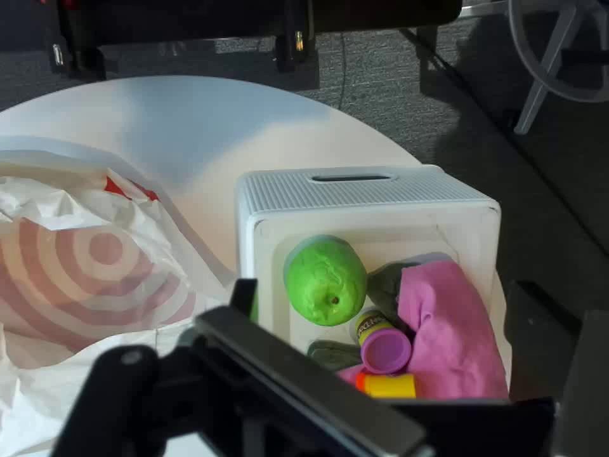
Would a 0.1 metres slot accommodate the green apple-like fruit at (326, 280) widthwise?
yes
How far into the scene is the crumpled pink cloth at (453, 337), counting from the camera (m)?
0.443 metres
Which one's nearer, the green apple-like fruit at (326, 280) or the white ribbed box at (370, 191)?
the green apple-like fruit
